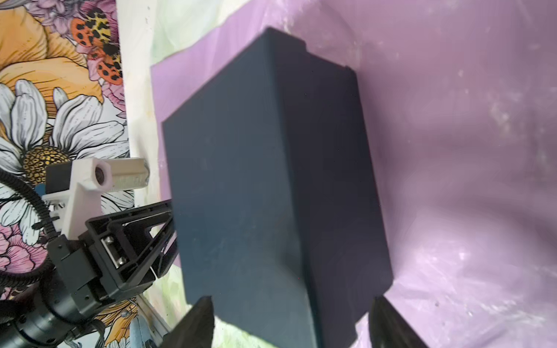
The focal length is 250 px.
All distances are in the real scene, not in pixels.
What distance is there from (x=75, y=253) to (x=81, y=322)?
0.064 meters

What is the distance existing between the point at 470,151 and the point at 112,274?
26.2cm

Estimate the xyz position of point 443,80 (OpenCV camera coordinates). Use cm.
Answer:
(8.2, -4.4, 11.8)

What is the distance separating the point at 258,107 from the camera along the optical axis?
11.1cm

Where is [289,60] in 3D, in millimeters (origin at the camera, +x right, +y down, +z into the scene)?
(5, -48, 111)

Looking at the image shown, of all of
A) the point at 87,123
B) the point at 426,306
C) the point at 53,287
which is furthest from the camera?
the point at 87,123

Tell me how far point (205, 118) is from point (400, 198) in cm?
12.0

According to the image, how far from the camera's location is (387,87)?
5.46 inches

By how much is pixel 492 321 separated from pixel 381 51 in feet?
0.461

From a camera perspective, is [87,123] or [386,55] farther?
[87,123]

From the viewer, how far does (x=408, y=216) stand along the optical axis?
13.7 cm

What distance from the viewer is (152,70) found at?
1.367 ft

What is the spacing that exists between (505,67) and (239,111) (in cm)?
11.9

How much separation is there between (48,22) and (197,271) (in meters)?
0.642

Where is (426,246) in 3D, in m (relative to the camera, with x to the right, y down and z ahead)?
(0.081, 0.037, 0.132)

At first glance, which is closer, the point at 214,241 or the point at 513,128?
the point at 513,128

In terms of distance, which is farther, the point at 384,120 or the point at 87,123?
the point at 87,123

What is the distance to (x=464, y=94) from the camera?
113 mm

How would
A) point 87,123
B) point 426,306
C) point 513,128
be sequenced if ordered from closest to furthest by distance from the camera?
point 513,128
point 426,306
point 87,123

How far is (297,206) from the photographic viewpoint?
0.102 metres

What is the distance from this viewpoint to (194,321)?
8.1 cm

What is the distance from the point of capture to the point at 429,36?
0.121 meters

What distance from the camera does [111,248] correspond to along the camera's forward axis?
0.726 ft
